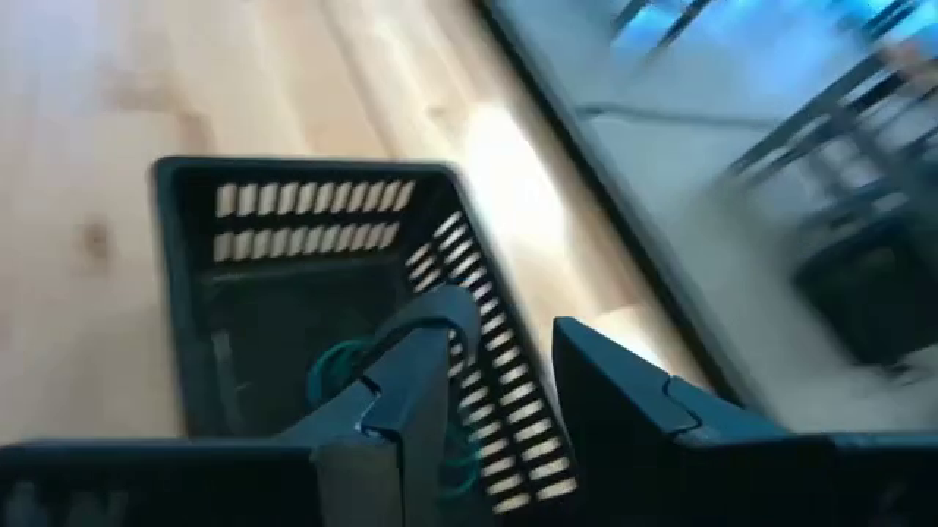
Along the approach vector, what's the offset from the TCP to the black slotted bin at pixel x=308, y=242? 9.2 centimetres
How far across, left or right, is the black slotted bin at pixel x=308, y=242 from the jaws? left: 7.6 centimetres
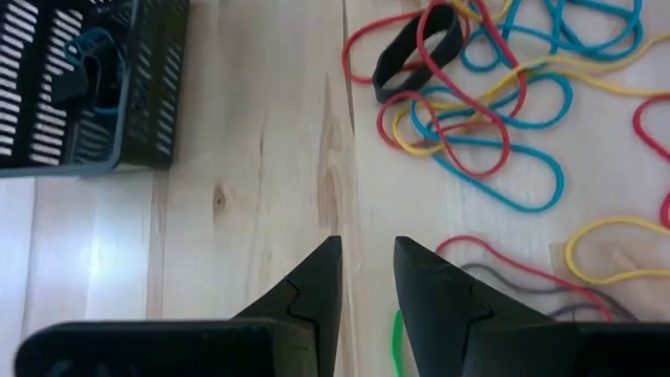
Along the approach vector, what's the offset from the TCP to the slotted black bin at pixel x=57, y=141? 12.4 centimetres
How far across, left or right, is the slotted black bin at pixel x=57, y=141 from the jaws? left: 19.8 centimetres
